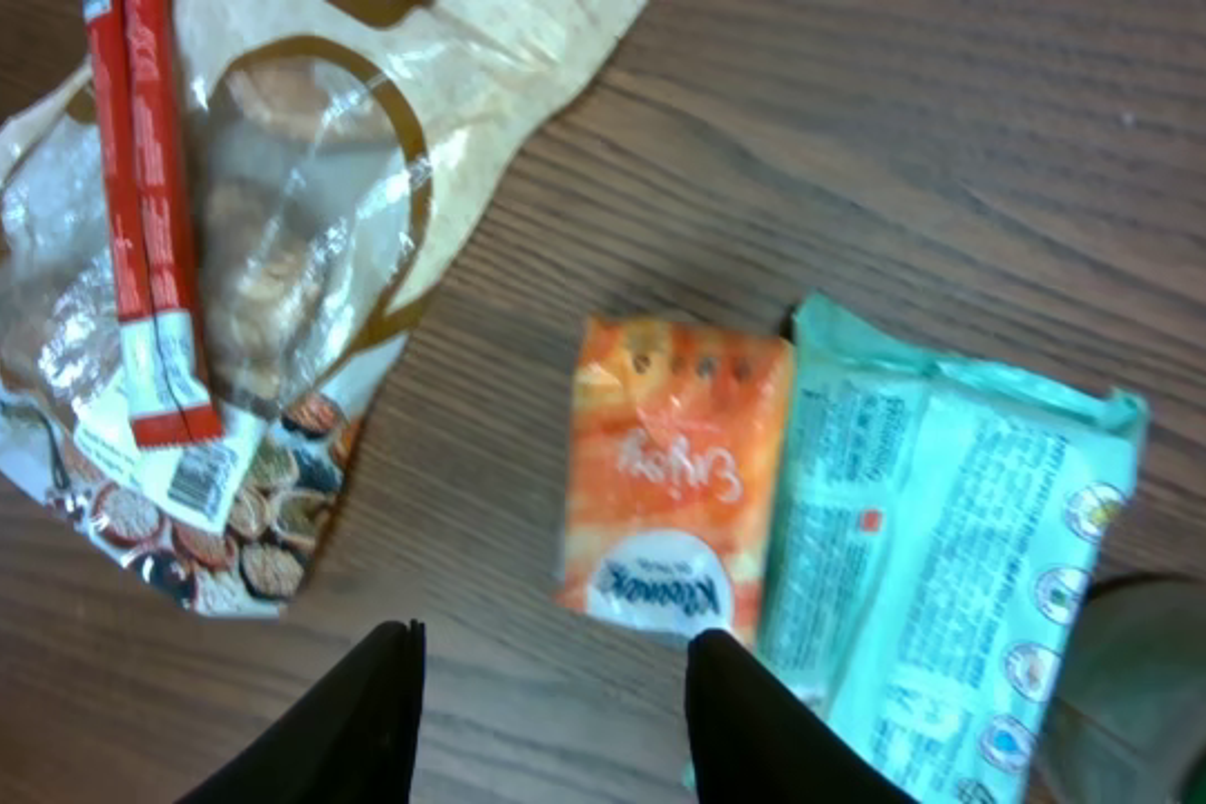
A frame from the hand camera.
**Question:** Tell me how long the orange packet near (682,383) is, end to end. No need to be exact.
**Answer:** Probably 7 centimetres.

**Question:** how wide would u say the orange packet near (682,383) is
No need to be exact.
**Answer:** Approximately 5 centimetres.

